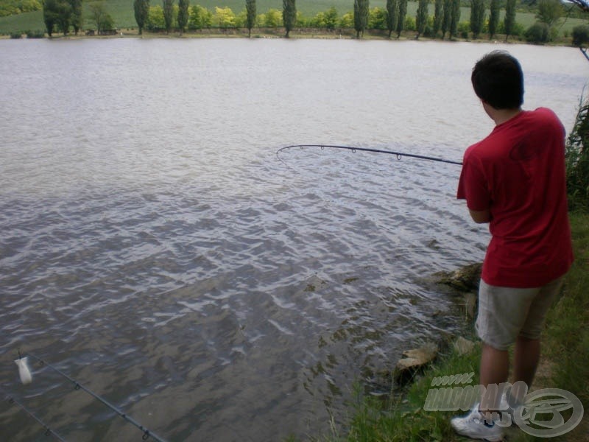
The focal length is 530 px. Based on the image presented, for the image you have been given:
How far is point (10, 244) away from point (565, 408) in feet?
27.0

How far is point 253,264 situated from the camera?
7.99 metres

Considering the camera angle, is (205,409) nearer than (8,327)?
Yes

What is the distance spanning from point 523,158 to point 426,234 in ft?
22.4

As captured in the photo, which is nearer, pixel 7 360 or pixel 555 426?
pixel 555 426

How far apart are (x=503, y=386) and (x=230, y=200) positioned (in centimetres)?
839

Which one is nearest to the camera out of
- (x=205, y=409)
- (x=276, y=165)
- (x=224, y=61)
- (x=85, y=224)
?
(x=205, y=409)

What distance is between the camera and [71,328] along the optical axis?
6.16 m

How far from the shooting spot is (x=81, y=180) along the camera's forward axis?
1227 centimetres

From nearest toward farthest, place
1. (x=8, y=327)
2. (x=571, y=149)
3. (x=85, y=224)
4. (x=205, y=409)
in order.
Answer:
(x=205, y=409), (x=8, y=327), (x=571, y=149), (x=85, y=224)

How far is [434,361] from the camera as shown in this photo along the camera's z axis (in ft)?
17.4

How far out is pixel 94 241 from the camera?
28.5 ft

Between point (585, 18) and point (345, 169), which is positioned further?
point (345, 169)

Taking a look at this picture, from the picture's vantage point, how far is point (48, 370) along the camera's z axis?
536 cm

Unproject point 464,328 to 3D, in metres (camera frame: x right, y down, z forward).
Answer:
(2.02, 1.27, 6.22)

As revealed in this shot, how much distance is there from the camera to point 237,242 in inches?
347

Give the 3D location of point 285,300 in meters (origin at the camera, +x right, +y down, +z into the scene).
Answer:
(-0.12, 1.06, 6.99)

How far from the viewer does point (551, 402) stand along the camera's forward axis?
10.4 ft

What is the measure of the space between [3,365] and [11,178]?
7.98 meters

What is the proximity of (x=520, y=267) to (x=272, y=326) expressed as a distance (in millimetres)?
3997

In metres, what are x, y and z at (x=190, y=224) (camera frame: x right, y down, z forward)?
(-1.89, 0.06, 9.53)

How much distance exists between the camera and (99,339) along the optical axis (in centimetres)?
594

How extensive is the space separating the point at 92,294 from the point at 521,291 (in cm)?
574
